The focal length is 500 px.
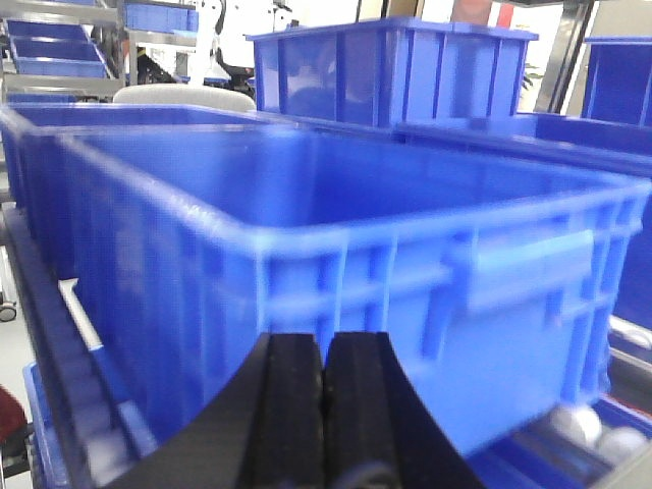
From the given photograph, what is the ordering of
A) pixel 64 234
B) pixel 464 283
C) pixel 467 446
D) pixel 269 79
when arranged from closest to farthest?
pixel 464 283, pixel 467 446, pixel 64 234, pixel 269 79

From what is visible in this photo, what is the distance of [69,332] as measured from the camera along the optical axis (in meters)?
0.457

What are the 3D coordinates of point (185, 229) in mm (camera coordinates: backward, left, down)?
(-241, 63, 4)

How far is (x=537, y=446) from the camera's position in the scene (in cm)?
38.3

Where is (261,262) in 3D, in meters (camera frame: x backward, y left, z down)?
(-0.190, 0.021, 0.016)

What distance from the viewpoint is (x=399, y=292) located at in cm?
23.3

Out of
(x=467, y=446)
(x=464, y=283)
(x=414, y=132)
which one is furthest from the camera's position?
(x=414, y=132)

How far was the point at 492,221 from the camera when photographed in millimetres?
250

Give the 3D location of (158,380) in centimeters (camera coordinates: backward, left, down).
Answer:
(-31.3, 9.9, 10.0)

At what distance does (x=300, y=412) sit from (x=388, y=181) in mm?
475

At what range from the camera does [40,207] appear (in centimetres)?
54.7

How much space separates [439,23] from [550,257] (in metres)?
0.585

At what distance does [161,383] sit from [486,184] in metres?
0.313

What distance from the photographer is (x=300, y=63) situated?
952 millimetres

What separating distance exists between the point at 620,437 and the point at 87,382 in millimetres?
389

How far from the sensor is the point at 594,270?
1.079 feet

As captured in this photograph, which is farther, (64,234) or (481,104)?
(481,104)

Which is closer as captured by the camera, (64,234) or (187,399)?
(187,399)

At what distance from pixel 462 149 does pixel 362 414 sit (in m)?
0.615

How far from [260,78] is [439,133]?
19.72 inches

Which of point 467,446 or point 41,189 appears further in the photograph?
point 41,189

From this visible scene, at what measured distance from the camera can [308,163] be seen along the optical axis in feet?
2.170

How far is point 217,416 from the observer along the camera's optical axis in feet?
0.274
